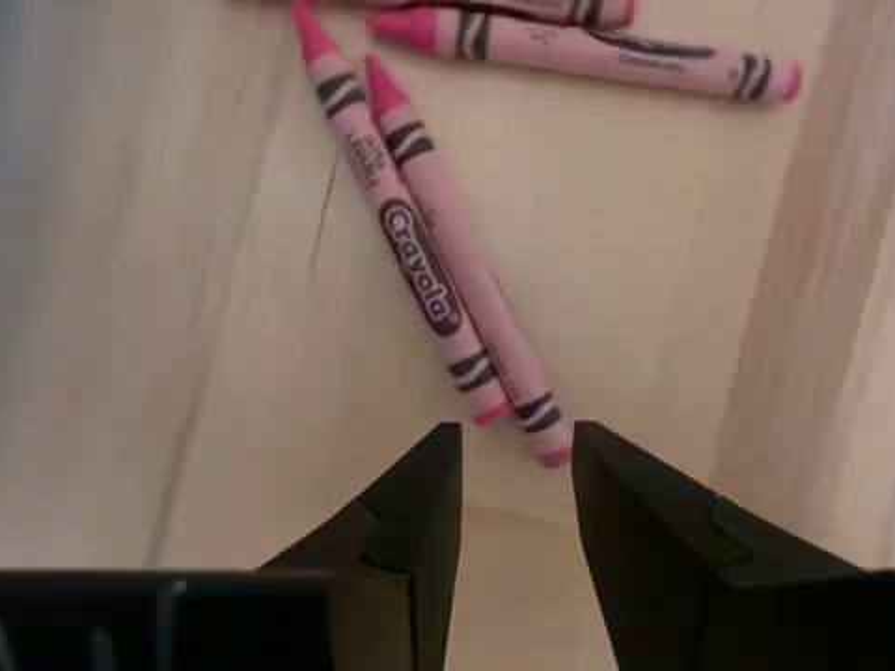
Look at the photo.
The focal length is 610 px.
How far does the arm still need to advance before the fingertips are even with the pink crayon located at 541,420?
0.018 meters
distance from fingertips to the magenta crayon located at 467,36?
0.082 meters
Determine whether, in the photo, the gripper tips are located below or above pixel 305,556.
above
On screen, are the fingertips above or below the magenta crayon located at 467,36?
below
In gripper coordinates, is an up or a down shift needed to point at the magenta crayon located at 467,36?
up
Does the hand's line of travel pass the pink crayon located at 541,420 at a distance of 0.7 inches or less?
yes
